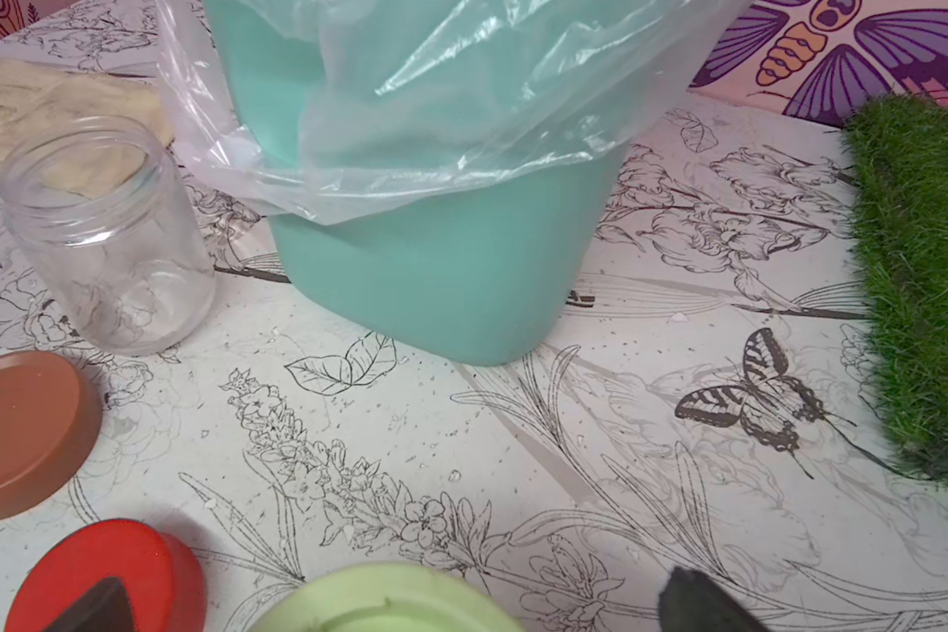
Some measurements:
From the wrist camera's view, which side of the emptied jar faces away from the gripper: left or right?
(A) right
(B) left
(B)

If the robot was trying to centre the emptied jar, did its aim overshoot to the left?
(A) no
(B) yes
(A)

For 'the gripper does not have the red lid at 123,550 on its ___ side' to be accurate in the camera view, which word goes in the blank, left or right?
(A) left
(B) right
(B)

